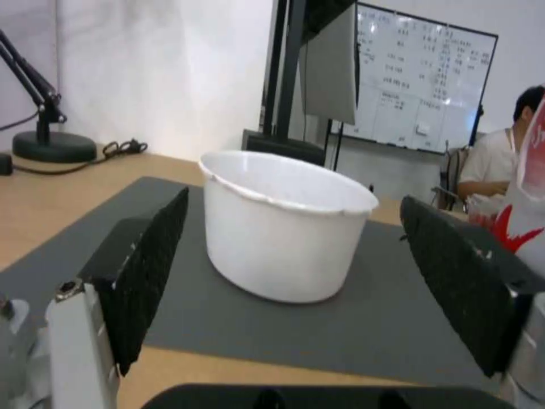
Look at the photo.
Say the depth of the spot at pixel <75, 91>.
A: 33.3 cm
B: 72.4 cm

B

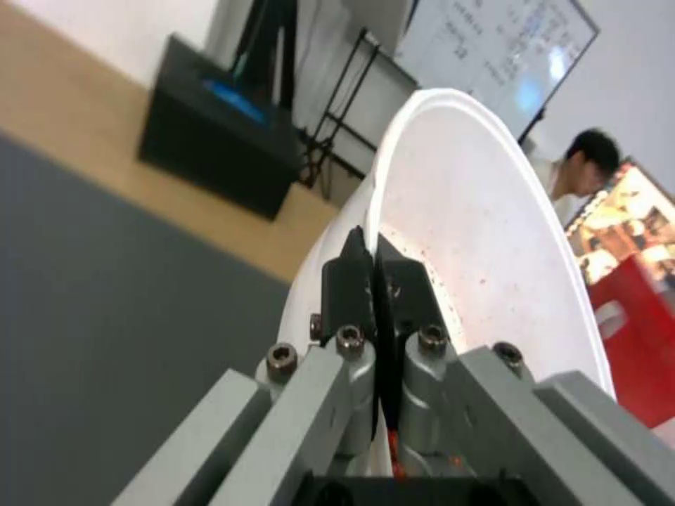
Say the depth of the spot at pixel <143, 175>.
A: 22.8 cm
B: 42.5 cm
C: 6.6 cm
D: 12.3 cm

B

